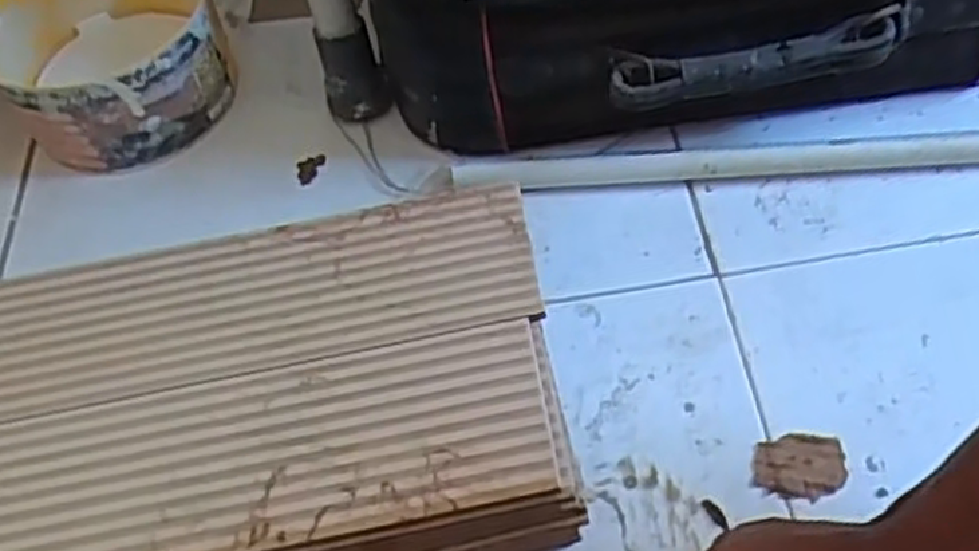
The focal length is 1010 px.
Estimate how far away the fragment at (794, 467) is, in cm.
57.7
